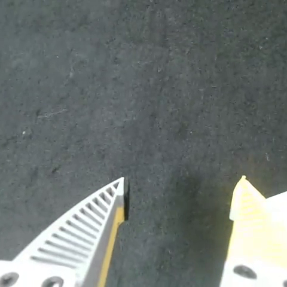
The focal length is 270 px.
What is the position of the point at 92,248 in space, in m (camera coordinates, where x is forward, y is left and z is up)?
(0.085, 0.016, -0.033)

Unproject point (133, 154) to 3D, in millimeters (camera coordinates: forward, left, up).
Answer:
(173, 7, -7)

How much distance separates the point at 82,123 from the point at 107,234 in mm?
102

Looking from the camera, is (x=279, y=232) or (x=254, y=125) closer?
(x=279, y=232)

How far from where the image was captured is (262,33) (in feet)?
0.60

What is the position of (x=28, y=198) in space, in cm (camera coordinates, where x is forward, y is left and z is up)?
(17.6, 7.4, -3.6)

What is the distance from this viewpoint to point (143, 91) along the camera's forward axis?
183mm

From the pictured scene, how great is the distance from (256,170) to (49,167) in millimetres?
129

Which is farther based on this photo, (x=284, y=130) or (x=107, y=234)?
(x=284, y=130)

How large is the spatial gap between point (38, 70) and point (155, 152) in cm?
10.8

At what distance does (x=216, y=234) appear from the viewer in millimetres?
154

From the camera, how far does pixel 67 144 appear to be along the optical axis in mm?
181

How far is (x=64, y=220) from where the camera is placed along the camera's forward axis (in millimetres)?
96

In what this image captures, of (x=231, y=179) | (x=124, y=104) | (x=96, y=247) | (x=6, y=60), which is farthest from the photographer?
(x=6, y=60)

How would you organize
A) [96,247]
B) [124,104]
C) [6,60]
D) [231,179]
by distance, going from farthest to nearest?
[6,60] → [124,104] → [231,179] → [96,247]

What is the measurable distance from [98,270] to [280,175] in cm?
11.9

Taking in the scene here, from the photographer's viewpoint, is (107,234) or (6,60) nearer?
(107,234)

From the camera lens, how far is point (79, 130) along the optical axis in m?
0.18

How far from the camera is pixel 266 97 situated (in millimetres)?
170

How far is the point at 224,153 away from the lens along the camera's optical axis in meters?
0.17

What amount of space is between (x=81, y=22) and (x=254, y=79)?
0.13 metres

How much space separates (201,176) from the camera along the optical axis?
0.16 meters

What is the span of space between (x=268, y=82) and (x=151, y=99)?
74 mm
